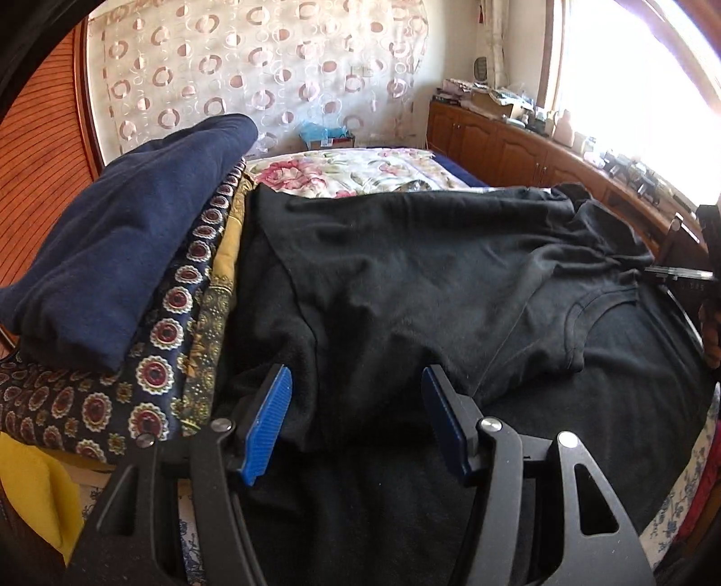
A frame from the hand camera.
1. Which is nearer to us in this shot, the black T-shirt @ column 405, row 288 or the point at column 352, row 78?
the black T-shirt @ column 405, row 288
2. Which is nearer to us in this shot, the point at column 270, row 301 or the point at column 435, row 171?
the point at column 270, row 301
3. Which is nearer to us in this shot, the point at column 367, row 358 or the point at column 332, row 505?
the point at column 332, row 505
4. Which is nearer to us in this shot, the point at column 568, row 136 or the point at column 207, row 110?
the point at column 568, row 136
5. The black T-shirt @ column 405, row 288 from the point at column 367, row 358, distance?
6.9 cm
6. From the point at column 568, row 136, how far is the point at column 207, row 110?
219.1 cm
